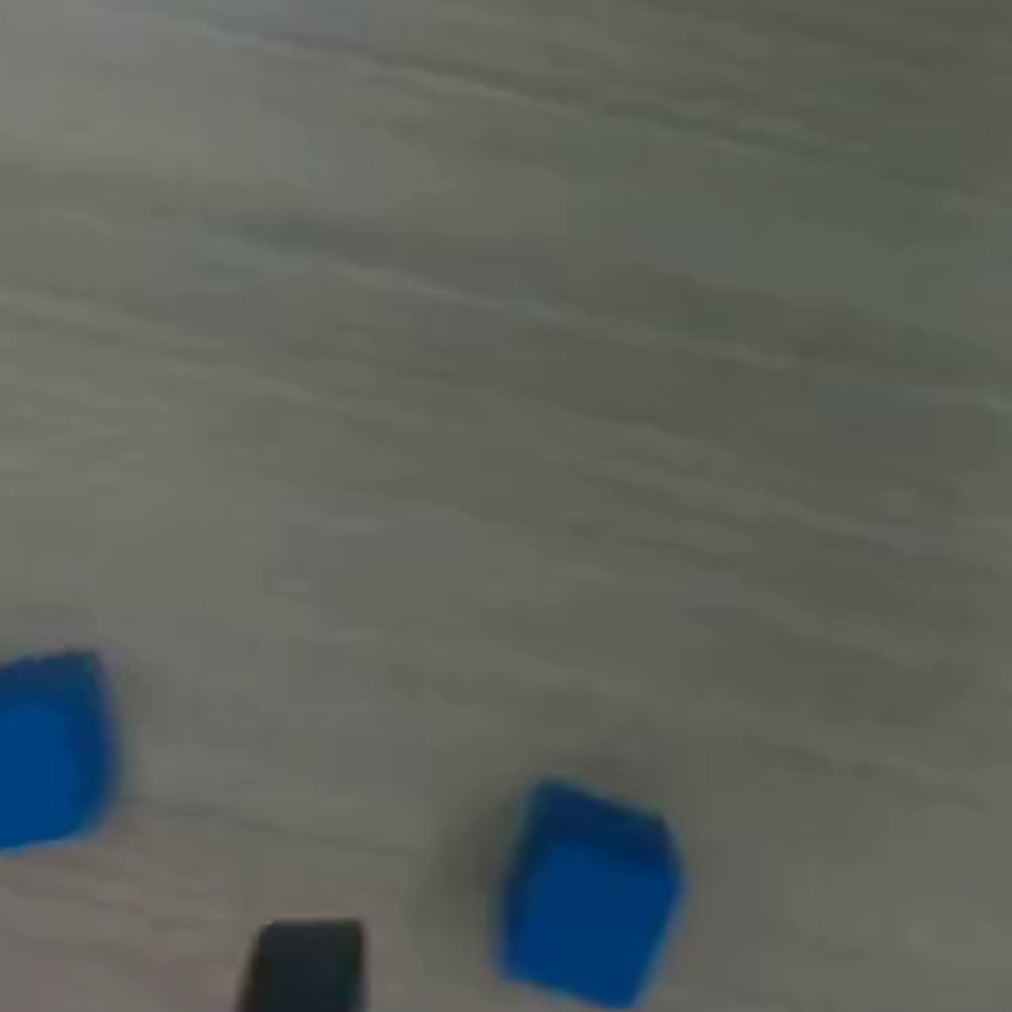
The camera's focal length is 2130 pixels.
Prompt: Exceeds 6 cm in width: the cube located at column 590, row 905?
(A) No
(B) Yes
Response: (A) No

